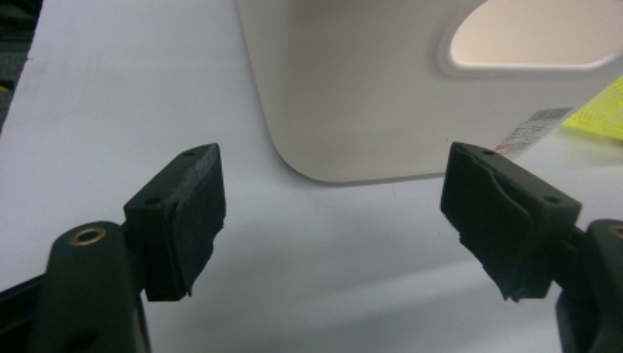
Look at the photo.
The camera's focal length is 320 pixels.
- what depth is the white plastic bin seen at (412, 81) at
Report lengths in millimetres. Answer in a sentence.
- Seen from the camera, the white plastic bin seen at (412, 81) lies at a depth of 111 mm.
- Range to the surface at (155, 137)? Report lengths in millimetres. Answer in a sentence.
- The camera sees the surface at (155, 137) at a depth of 173 mm.
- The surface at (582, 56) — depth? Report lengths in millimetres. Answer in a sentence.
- The distance from the camera to the surface at (582, 56) comes out to 132 mm.
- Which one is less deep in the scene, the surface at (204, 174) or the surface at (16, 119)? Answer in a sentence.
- Comparing the surface at (204, 174) and the surface at (16, 119), the smaller distance from the camera belongs to the surface at (204, 174).
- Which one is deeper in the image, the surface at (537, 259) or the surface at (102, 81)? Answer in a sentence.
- Between the surface at (102, 81) and the surface at (537, 259), the object deeper in the scene is the surface at (102, 81).
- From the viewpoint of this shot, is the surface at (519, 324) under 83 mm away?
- No
